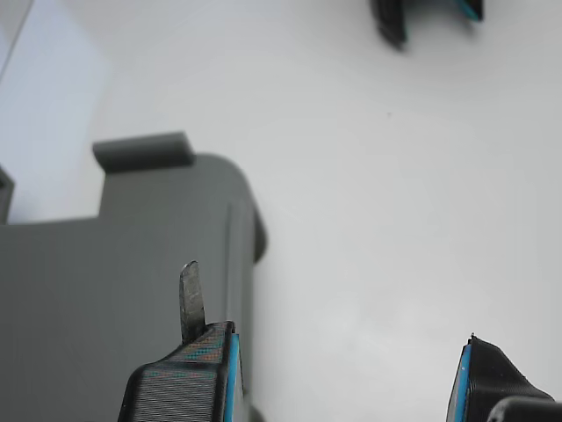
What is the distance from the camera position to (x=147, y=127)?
1.308 feet

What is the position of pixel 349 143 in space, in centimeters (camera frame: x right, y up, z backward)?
(3.6, 5.0, -37.0)

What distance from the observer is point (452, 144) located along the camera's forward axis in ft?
1.18

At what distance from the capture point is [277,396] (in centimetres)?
30.6

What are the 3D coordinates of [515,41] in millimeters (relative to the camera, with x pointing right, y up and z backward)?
(164, 134, -393)

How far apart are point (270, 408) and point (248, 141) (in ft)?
0.55

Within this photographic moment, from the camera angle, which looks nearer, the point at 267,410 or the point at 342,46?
the point at 267,410

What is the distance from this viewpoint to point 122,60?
43.5 centimetres

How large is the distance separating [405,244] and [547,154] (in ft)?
0.37

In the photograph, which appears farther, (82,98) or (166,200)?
(82,98)

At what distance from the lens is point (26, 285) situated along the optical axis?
0.30 m

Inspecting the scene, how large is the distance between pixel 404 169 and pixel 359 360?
0.12 metres

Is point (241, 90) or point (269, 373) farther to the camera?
point (241, 90)

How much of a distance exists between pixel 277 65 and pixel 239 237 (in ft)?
0.58

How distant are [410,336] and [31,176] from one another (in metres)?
0.28

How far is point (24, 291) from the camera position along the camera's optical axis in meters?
0.30

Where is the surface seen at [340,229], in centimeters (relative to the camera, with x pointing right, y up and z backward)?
(2.8, -0.2, -34.5)

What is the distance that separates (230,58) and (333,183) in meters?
0.13

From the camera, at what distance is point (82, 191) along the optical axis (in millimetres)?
384

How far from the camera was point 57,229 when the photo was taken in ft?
1.02

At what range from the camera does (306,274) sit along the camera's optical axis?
33.5 cm
